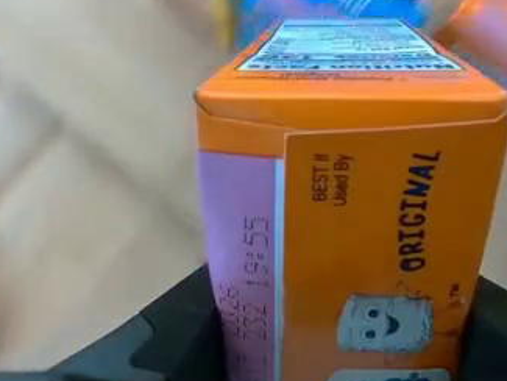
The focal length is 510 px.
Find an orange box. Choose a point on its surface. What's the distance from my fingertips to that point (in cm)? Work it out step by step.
Where the fingertips would meet: at (334, 277), depth ≈ 11.0 cm
Orange box: at (354, 122), depth ≈ 6.3 cm
Ahead = object depth - fingertip depth = 6.3 - 11.0 = -4.7 cm
Right of the fingertips ≈ -0.2 cm
Down from the fingertips ≈ -2.7 cm
Straight-line distance = sqrt(ahead^2 + right^2 + down^2) = sqrt((-4.7)^2 + (-0.2)^2 + (-2.7)^2) = 5.4 cm
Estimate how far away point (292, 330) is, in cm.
7.5
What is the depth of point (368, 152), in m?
0.064
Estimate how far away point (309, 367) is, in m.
0.077
